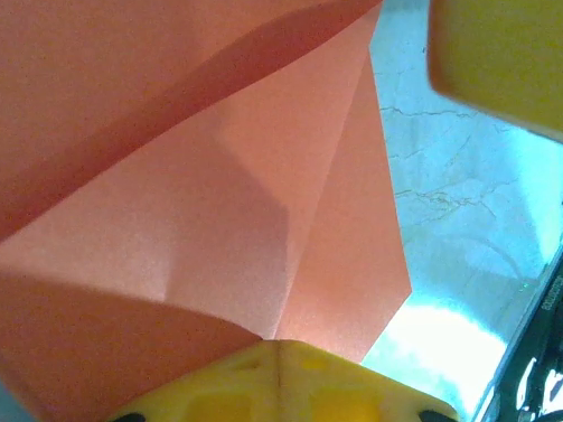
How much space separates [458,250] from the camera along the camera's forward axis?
17.5 cm

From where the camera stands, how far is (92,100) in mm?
58

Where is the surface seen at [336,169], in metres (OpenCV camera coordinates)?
(0.013, -0.010, 0.101)

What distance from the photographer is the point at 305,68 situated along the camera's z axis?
8.7cm

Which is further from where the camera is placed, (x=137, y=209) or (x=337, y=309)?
(x=337, y=309)

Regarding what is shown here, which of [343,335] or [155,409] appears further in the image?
[343,335]

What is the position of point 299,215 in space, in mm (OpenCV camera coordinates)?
(4, 1, 93)

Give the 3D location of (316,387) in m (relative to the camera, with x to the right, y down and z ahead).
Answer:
(0.006, 0.029, 0.072)

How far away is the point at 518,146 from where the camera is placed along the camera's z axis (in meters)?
0.211

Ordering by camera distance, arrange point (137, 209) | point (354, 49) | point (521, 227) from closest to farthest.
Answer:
point (137, 209) < point (354, 49) < point (521, 227)

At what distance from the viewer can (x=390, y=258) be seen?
5.10 inches

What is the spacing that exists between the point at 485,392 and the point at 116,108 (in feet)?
0.870

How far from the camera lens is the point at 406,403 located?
6.6cm

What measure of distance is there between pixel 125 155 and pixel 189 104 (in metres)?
0.013

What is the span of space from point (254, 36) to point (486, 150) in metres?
0.133

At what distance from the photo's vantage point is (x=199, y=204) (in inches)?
2.87

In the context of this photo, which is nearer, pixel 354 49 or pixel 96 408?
pixel 96 408

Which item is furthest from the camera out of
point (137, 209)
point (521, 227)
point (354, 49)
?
point (521, 227)

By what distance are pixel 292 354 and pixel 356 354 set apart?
49 millimetres

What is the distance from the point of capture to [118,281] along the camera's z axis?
0.064 m

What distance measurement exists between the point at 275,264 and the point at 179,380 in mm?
29

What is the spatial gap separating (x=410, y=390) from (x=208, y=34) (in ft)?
0.215

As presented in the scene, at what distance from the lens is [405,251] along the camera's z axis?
0.456 feet
